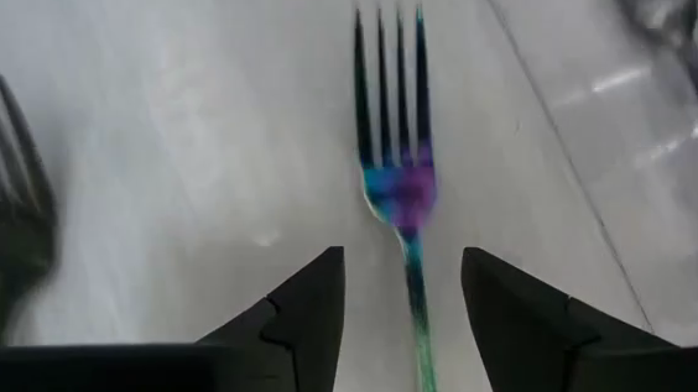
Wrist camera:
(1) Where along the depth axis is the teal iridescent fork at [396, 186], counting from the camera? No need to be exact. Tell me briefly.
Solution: The depth of the teal iridescent fork at [396, 186] is 15 cm.
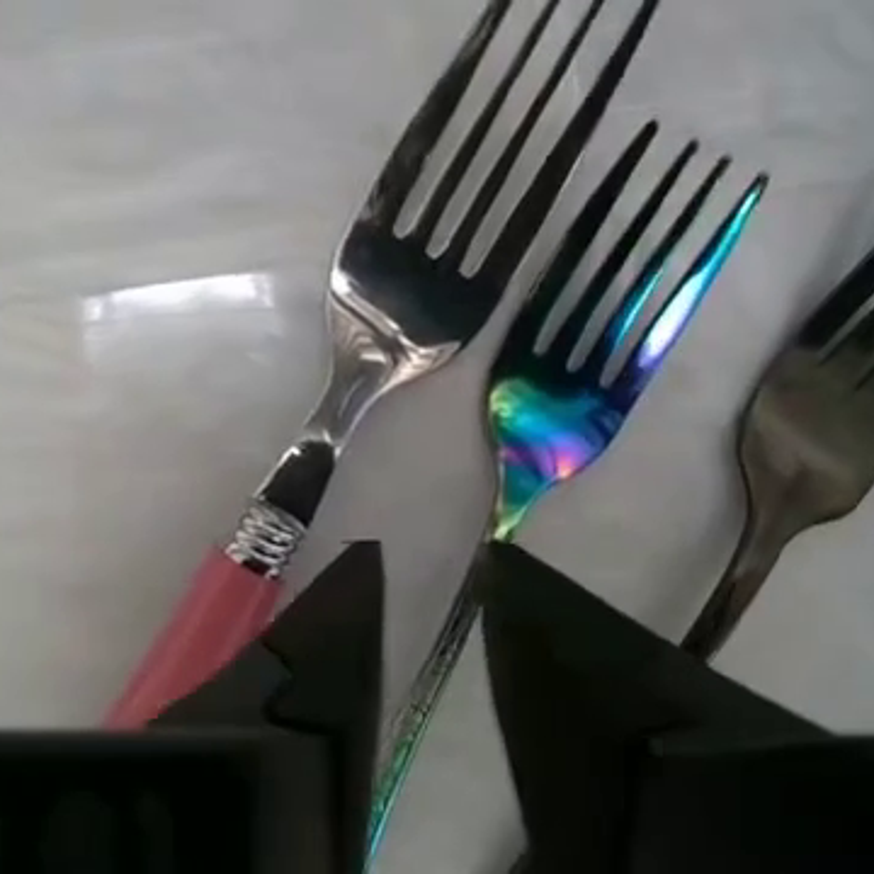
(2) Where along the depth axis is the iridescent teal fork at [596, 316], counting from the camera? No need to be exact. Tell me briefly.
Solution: The depth of the iridescent teal fork at [596, 316] is 13 cm.
